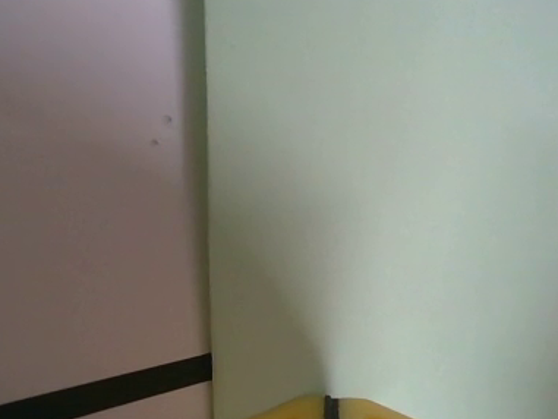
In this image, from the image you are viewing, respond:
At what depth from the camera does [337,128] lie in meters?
0.084

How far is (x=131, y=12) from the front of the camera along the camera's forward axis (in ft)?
0.203

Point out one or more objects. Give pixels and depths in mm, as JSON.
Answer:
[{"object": "paper", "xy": [391, 125], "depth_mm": 91}]

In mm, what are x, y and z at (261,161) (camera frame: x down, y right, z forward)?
(-6, -2, 77)

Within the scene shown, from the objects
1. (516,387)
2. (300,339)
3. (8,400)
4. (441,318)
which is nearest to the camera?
(8,400)

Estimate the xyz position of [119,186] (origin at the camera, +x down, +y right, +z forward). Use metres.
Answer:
(-0.002, -0.017, 0.065)

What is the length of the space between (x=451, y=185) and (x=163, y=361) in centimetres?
6.1

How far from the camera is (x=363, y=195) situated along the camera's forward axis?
0.090 metres

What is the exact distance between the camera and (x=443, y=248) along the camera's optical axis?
107 mm

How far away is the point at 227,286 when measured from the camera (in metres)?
0.077

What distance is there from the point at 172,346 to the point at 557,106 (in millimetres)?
101

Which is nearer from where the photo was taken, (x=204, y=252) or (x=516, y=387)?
(x=204, y=252)

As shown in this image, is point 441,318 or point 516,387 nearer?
point 441,318

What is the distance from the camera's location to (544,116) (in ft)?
0.404

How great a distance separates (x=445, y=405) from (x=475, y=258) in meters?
0.032

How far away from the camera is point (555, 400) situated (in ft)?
0.527

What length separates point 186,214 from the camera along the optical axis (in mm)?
71

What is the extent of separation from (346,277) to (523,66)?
60 millimetres
